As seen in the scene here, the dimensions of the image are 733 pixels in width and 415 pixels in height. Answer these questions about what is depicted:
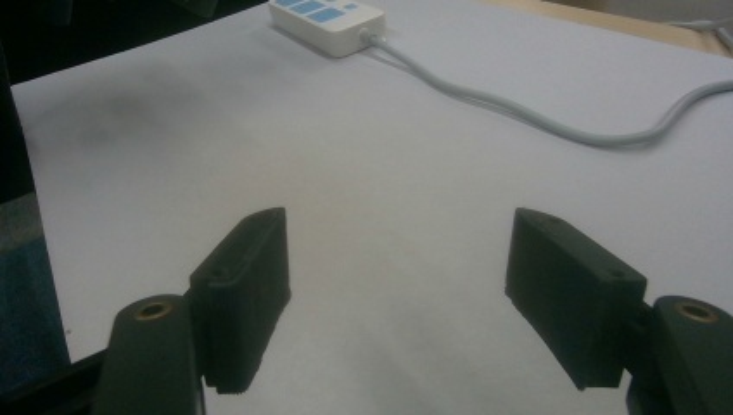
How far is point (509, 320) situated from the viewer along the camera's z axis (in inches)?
7.12

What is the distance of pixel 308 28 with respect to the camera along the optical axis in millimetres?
415

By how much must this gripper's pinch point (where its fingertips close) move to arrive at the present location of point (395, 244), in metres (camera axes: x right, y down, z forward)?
(0.008, 0.015, 0.107)

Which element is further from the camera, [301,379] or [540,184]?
[540,184]

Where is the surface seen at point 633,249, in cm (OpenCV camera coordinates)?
(14.5, 2.3, 20.1)

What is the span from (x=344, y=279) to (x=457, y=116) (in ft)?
0.559

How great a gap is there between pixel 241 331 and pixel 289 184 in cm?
20.5

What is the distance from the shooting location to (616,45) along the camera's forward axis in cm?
35.8

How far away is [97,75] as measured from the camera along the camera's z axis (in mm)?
433

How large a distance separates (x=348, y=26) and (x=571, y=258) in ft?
1.216

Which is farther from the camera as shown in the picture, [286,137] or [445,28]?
[445,28]

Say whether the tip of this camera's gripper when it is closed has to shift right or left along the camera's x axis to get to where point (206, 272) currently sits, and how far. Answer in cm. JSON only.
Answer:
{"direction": "left", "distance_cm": 3.8}

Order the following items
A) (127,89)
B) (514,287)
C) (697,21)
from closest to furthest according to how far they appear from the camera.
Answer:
(514,287)
(127,89)
(697,21)

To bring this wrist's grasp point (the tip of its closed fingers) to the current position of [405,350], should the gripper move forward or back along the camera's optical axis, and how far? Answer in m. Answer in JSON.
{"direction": "forward", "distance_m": 0.064}

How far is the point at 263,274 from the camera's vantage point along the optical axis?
0.078 m

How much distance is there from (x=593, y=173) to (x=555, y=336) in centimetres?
19.8

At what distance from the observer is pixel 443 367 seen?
6.64 inches

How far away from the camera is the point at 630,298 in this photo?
68 mm

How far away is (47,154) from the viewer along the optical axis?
1.068 ft

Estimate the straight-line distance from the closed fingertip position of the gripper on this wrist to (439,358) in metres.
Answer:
0.090

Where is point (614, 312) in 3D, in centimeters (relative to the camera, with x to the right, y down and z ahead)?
(4.6, 1.9, 6.9)

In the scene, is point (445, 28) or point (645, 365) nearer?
point (645, 365)

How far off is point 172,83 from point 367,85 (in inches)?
8.40

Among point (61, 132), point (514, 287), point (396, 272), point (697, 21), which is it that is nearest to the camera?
point (514, 287)

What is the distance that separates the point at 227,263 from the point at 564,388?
155mm

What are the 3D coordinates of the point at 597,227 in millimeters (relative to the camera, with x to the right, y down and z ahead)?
(132, 12, 214)

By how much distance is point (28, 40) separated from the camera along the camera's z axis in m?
0.451
